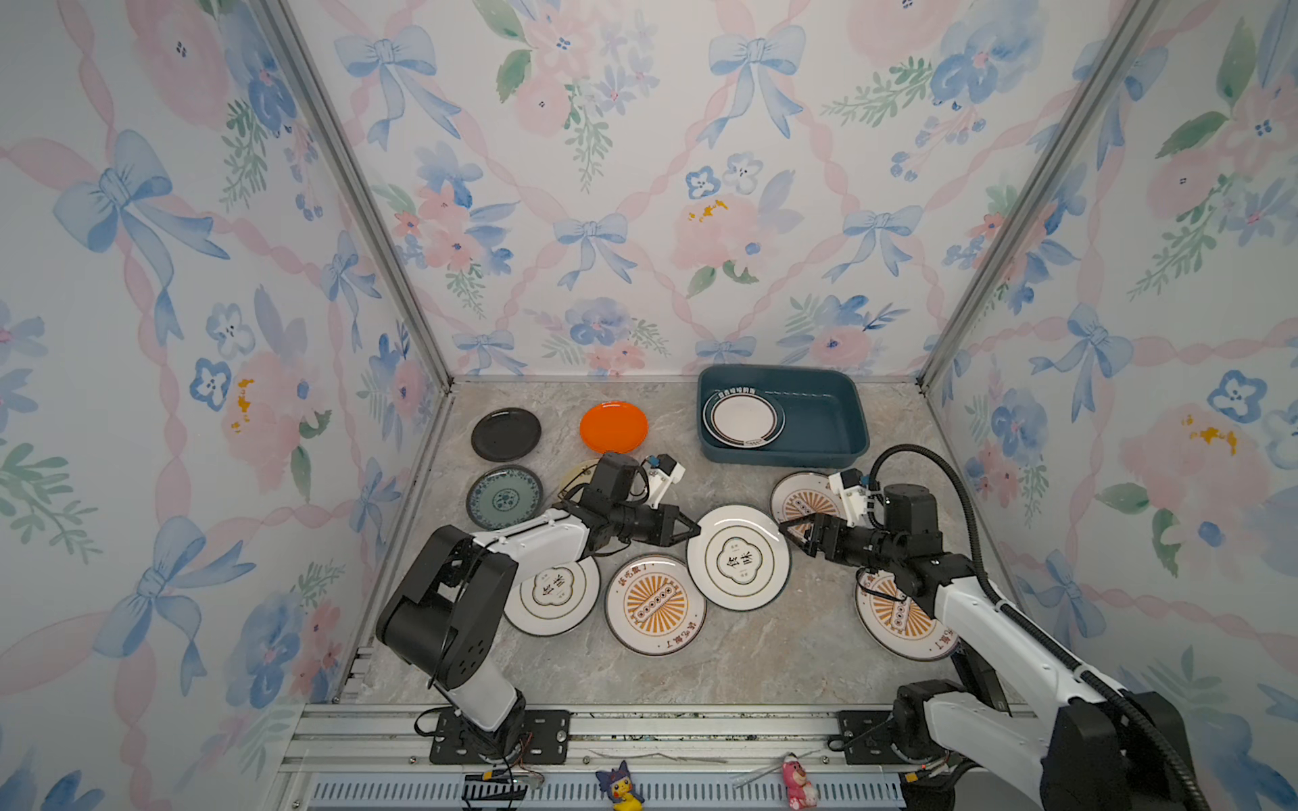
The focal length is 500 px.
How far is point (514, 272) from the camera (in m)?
1.046
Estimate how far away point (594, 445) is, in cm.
110.1
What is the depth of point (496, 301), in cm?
110.1
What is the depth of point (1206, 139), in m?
0.634
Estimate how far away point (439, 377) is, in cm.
122.7
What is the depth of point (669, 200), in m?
0.939
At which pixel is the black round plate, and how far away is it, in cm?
(503, 434), 112.2 cm
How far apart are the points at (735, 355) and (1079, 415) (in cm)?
65.8
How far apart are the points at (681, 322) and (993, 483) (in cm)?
74.0
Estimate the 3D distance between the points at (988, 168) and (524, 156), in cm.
81.1
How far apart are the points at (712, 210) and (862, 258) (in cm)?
33.0
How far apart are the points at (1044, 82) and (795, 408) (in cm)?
67.8
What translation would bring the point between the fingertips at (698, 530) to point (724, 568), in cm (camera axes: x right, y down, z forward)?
4.3, 6.2, -1.6
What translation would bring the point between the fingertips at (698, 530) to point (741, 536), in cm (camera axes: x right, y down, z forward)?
7.7, 1.3, 0.9
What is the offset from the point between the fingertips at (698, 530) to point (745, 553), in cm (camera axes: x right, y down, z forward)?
8.0, 3.8, -0.4
